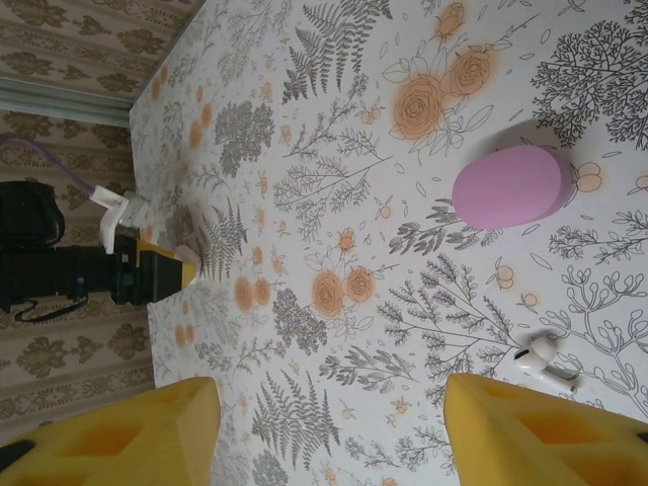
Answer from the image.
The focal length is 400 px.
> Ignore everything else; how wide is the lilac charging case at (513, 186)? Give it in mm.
41 mm
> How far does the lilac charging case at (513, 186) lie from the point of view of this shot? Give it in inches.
8.1 in
